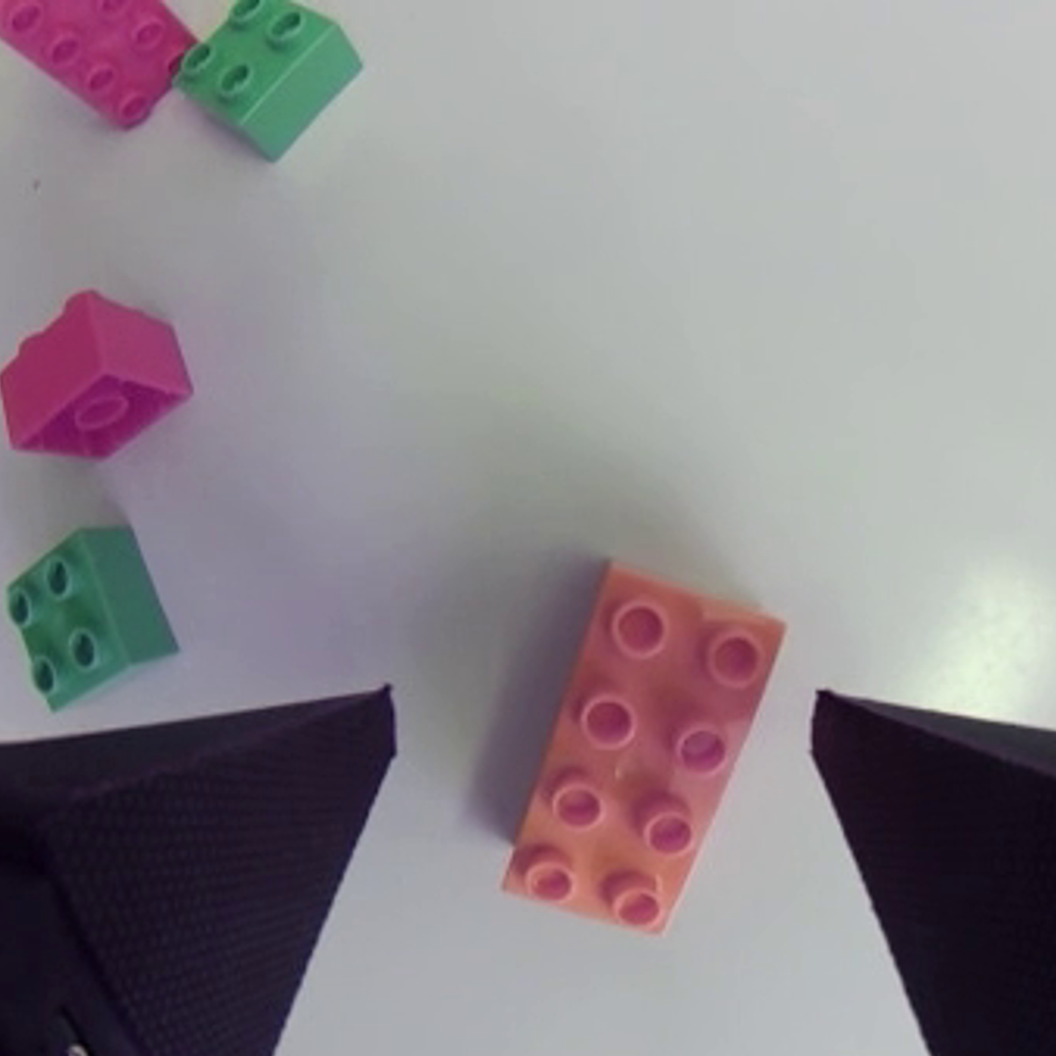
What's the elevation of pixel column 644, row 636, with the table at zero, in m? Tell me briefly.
It's 0.019 metres up.

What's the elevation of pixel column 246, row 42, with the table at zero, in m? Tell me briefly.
Its height is 0.019 metres.

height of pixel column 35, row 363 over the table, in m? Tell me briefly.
It's 0.031 metres up.

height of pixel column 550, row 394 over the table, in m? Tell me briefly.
It's 0.000 metres up.

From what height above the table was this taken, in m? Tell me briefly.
It's 0.133 metres up.

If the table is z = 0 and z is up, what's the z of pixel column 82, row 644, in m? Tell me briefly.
Its height is 0.020 metres.

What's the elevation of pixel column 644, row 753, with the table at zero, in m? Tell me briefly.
It's 0.019 metres up.

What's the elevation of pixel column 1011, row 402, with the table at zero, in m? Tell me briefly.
Its height is 0.000 metres.

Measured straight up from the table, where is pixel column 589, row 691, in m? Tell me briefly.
Its height is 0.019 metres.

